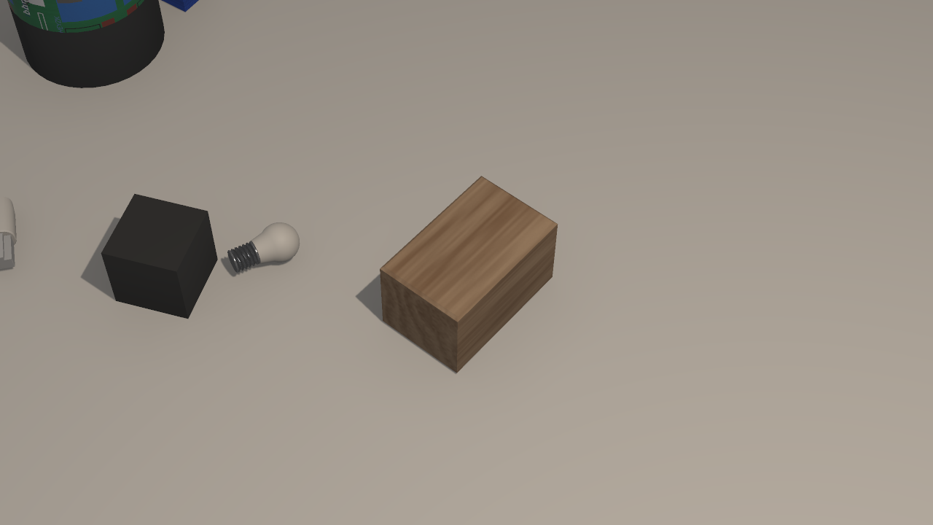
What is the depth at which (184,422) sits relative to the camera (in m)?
0.631

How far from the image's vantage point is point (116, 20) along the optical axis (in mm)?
727

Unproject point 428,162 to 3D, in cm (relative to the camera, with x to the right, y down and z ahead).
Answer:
(-2.0, -5.1, 72.6)

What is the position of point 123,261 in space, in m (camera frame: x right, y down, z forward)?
(-0.155, 0.000, 0.641)

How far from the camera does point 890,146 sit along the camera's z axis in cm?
73.7

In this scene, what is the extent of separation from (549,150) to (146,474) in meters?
0.263

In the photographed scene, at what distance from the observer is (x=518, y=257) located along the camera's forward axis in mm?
635

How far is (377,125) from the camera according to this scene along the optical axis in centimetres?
74.1

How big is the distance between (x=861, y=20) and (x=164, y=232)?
40.6 centimetres

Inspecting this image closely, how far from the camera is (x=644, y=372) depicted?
0.650 m

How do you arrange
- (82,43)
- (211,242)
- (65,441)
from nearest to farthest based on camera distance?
(65,441)
(211,242)
(82,43)

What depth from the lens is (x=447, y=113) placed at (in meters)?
0.747

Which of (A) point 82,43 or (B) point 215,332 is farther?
(A) point 82,43

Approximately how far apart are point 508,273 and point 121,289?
182mm

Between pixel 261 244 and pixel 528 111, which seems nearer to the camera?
pixel 261 244

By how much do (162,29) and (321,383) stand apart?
0.806 ft

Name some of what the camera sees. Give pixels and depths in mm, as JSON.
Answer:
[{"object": "cube", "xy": [160, 256], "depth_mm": 641}]

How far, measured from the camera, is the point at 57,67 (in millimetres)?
745
